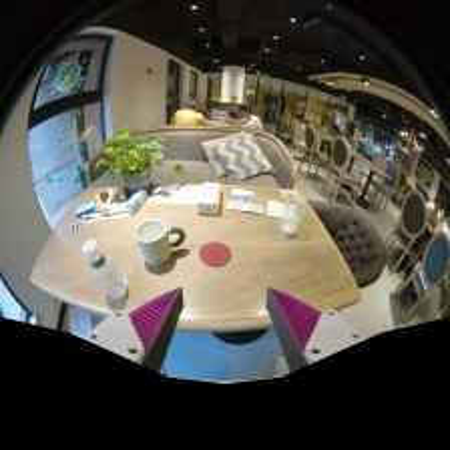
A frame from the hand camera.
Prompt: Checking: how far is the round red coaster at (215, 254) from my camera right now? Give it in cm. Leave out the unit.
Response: 48.5

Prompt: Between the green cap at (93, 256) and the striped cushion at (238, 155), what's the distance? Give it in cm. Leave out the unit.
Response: 129.0

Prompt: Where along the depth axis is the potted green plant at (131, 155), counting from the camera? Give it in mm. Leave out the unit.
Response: 575

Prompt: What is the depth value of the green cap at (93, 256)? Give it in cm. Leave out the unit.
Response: 25.7

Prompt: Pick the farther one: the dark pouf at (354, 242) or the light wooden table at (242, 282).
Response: dark pouf

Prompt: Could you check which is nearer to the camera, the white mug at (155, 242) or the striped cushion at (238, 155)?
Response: white mug

